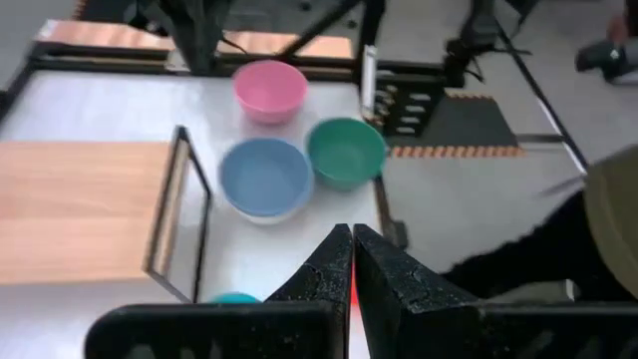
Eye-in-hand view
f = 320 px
I'd like the distance from the camera to the point at <19, 311>. Tell me briefly.
The camera depth at the point at <19, 311> is 18.1 inches.
i need the depth for the point at <57, 202>
Use a full sentence.
The camera is separated from the point at <57, 202> by 15.8 inches.
Is the separation between the point at <552, 22> and the camera under 60 inches? (yes/no)
no
